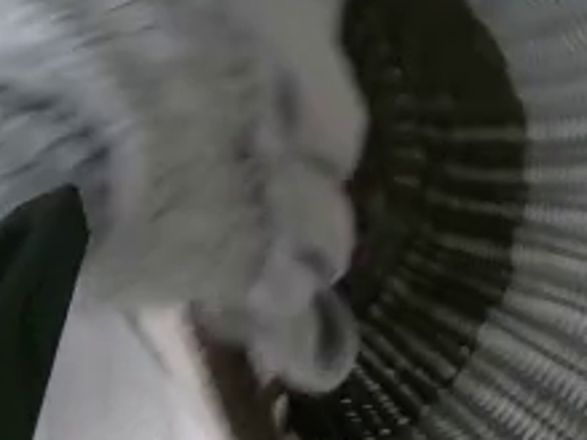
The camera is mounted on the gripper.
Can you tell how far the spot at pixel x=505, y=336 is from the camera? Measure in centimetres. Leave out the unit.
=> 60.3
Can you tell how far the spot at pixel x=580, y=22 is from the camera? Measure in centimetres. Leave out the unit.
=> 50.4
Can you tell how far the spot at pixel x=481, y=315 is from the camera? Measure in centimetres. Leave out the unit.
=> 62.9
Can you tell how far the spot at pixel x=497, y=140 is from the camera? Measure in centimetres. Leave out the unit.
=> 62.2
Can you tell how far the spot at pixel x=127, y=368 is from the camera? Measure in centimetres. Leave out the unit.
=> 70.5
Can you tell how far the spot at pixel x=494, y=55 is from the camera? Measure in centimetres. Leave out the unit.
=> 59.0
